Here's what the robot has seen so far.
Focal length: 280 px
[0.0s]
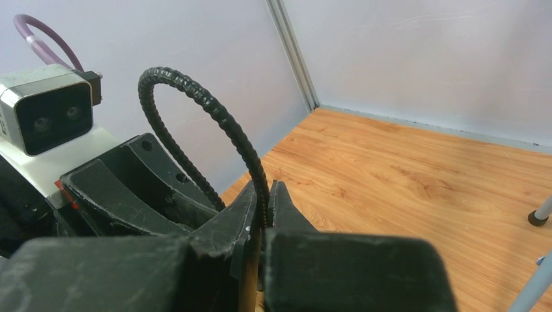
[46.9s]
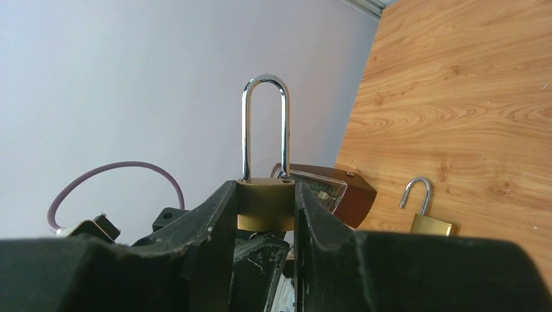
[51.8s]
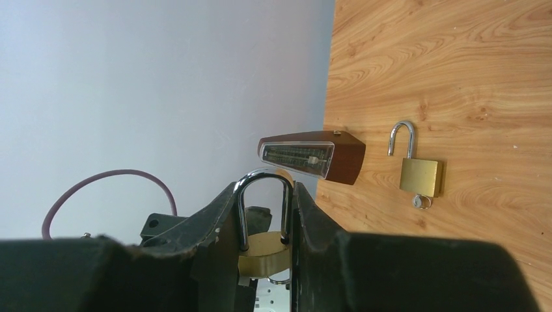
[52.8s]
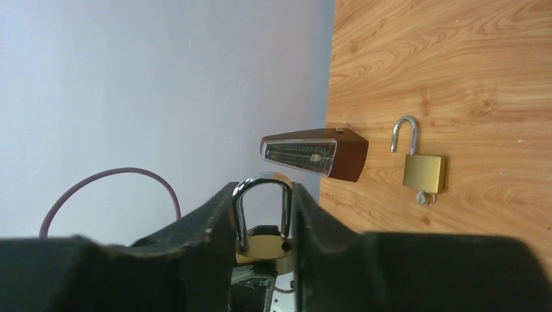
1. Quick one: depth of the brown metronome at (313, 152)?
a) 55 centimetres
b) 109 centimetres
a)
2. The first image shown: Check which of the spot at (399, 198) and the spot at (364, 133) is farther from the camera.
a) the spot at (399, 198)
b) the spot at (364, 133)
b)
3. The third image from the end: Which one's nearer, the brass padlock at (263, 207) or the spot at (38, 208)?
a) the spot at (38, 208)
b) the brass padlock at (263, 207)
b)
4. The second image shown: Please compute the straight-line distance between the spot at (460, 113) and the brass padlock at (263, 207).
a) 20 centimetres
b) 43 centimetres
b)
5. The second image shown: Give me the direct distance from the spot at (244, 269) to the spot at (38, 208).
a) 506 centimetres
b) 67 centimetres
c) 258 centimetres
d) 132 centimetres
b)
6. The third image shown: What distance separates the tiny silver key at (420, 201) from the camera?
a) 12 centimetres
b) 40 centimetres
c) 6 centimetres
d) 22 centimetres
b)
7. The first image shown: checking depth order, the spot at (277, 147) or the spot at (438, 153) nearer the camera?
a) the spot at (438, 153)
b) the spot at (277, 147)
a)
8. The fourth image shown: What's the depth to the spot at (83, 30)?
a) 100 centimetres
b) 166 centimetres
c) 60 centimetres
c)
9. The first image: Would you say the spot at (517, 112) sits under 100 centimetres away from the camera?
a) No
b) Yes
b)
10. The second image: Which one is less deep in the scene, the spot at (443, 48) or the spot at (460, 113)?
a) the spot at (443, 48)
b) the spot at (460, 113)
b)
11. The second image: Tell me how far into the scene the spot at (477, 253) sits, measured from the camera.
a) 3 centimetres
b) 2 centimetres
a)
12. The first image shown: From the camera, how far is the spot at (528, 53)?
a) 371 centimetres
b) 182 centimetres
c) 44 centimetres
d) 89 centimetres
c)
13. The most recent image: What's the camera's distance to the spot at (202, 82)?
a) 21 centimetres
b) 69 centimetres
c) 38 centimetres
b)
